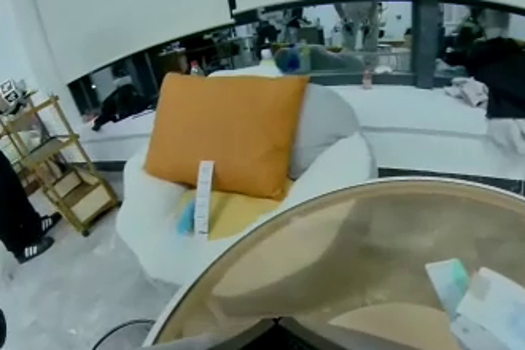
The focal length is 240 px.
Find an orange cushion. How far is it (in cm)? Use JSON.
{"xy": [241, 123], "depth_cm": 66.4}
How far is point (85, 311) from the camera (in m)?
0.704
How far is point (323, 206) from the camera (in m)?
0.340
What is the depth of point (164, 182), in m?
0.781
